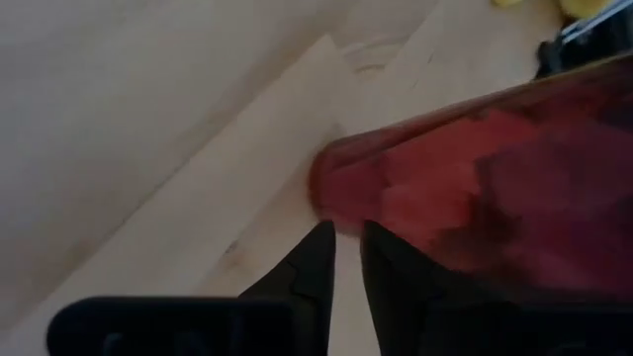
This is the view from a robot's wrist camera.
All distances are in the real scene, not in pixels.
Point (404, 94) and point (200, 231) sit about 170 mm from each other.
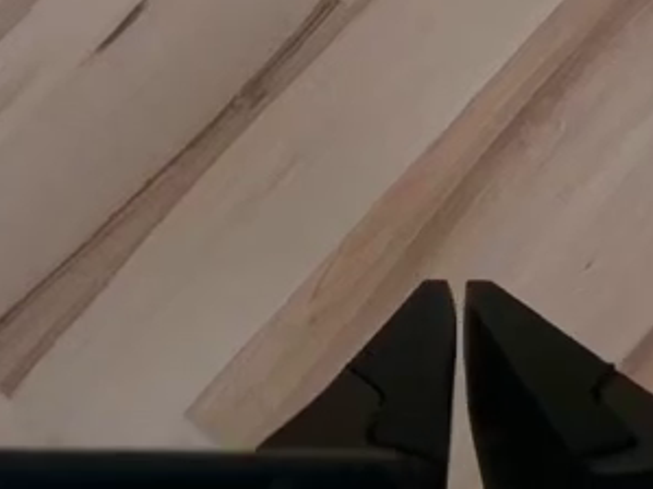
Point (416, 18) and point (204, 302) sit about 106 mm from each other.
